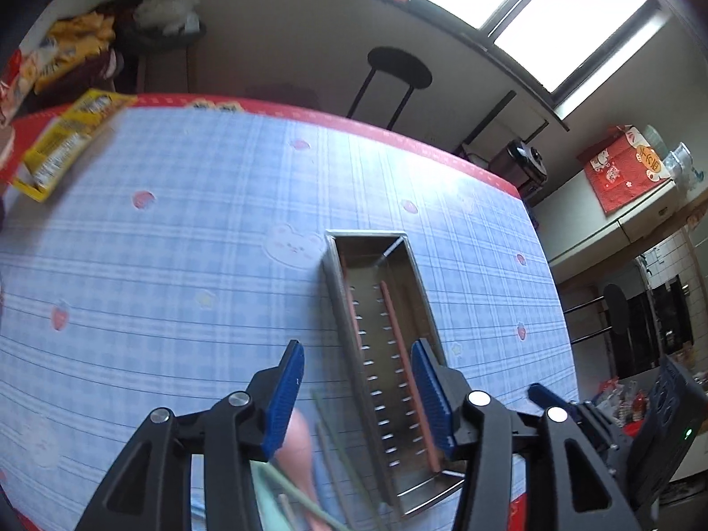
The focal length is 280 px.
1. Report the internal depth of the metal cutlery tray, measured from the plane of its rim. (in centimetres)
3.9
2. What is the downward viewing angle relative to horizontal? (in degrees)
55
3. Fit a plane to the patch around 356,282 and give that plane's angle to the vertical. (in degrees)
89
